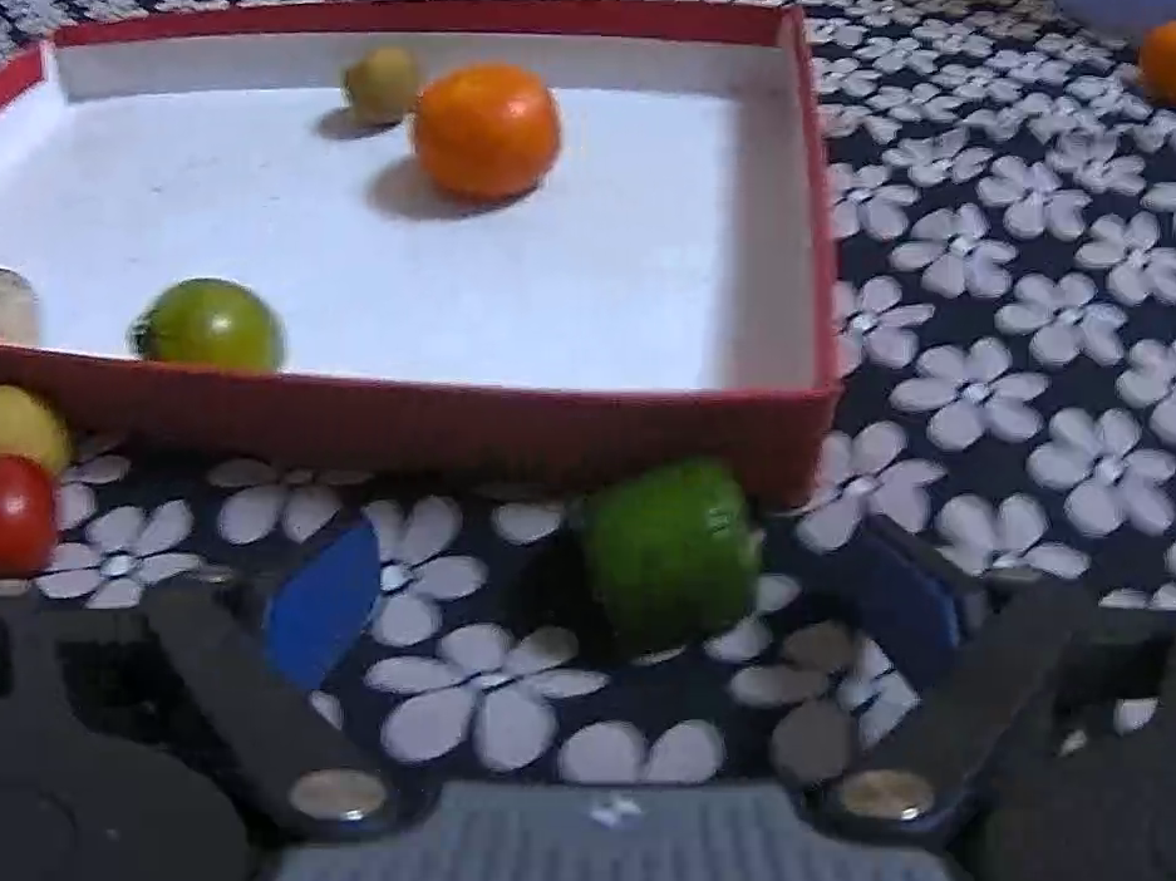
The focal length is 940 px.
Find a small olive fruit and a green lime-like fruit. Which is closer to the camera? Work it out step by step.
Small olive fruit: at (378, 85), depth ≈ 30.6 cm
Green lime-like fruit: at (670, 554), depth ≈ 13.7 cm
Compare the depths: 13.7 < 30.6
Closer to the camera: green lime-like fruit
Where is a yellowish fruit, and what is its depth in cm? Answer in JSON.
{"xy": [11, 428], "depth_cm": 18.0}
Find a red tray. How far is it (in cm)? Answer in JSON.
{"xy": [516, 416], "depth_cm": 17.2}
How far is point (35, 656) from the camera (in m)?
0.068
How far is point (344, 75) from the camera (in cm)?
31.2
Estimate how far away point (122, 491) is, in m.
0.194
